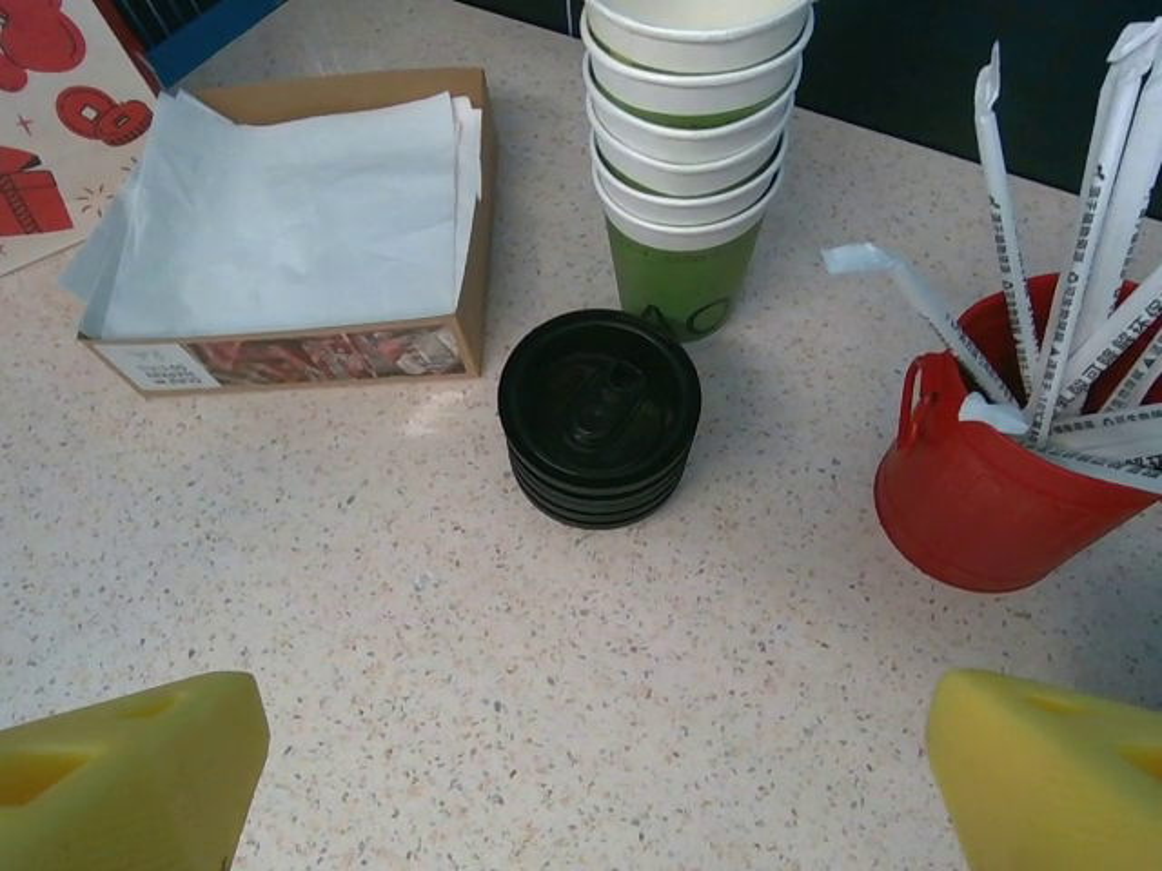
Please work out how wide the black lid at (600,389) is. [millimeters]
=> approximately 91 mm
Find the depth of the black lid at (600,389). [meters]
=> approximately 0.341 m
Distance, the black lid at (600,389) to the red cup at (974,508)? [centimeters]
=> approximately 16.7 cm
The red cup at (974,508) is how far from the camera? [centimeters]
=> approximately 27.8 cm
